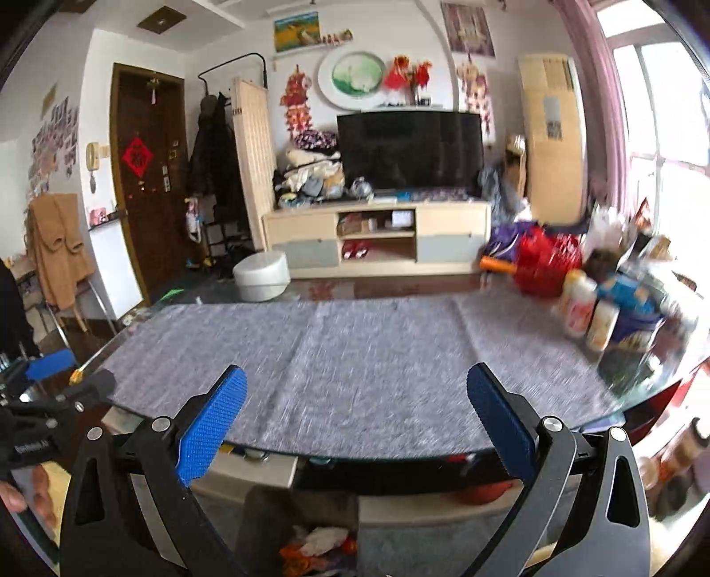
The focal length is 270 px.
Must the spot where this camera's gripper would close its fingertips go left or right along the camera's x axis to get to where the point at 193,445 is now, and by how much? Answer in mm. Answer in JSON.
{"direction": "left", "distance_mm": 51}

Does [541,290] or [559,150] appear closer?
[541,290]

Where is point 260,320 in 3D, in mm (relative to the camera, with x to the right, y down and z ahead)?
(-210, 64, 584)

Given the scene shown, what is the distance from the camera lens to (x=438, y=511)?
41.9cm

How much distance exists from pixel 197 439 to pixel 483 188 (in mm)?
2009

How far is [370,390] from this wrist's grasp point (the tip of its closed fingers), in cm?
26.6

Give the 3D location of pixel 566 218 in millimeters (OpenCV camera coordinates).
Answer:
(1478, -511, 1424)

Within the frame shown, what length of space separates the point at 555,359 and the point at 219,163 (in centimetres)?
238.7

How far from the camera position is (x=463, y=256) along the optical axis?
165.0 cm

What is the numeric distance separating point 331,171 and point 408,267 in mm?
863

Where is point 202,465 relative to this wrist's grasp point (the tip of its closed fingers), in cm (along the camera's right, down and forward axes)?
(-5.1, 2.0, -6.4)

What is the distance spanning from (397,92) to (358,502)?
7.630 feet

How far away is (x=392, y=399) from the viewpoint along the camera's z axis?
0.354 metres

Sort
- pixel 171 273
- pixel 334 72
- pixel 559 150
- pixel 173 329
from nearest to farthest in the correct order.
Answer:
pixel 173 329
pixel 559 150
pixel 334 72
pixel 171 273

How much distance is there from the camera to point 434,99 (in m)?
1.667

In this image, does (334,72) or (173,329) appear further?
(334,72)

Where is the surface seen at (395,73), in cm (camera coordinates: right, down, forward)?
(30.9, -165.7, 156.0)

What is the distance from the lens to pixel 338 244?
5.783 ft

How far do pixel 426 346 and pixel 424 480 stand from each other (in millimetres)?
242

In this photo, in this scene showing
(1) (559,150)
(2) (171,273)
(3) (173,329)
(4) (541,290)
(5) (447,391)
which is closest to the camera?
(5) (447,391)

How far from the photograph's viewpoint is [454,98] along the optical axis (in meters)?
1.638

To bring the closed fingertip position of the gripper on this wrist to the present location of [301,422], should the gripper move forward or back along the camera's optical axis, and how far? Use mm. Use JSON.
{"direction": "forward", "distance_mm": 196}

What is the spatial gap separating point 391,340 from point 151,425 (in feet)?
1.443

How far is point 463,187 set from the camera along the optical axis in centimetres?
181.6

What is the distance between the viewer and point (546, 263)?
0.505m

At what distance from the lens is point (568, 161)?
126.5 centimetres

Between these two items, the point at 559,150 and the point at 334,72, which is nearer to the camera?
the point at 559,150
